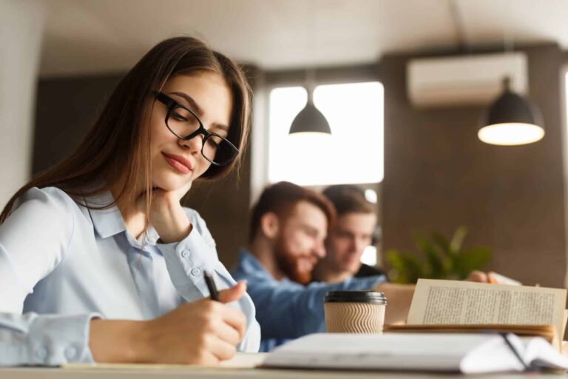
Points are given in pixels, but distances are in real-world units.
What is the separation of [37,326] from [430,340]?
0.44 m

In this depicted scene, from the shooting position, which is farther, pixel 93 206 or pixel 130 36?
pixel 130 36

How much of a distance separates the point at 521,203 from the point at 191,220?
4904mm

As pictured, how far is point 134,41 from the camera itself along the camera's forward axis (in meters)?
6.42

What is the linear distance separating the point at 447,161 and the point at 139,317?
5.24m

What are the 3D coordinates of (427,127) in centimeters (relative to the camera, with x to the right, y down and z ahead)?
(128, -55, 639)

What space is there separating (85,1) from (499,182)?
3.76m

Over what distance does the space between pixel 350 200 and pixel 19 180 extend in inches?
101

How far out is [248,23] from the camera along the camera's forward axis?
5.97 meters

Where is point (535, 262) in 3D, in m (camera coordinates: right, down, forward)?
(2.10, 0.61, 5.98)

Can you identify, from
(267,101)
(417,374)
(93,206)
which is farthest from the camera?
(267,101)

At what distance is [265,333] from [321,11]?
3.59m

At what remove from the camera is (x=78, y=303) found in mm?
1311

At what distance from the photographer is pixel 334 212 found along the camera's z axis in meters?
4.31

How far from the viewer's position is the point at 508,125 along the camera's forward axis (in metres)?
4.66

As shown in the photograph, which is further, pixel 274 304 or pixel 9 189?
pixel 9 189

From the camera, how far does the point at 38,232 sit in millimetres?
1166

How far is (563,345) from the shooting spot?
1.50 metres

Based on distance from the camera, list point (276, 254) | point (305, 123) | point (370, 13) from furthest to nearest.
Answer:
point (370, 13) → point (305, 123) → point (276, 254)

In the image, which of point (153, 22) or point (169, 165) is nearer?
point (169, 165)

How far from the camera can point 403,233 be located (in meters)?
6.34

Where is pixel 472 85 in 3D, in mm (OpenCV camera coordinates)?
(1612, -890, 6137)

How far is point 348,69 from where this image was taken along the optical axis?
22.4ft
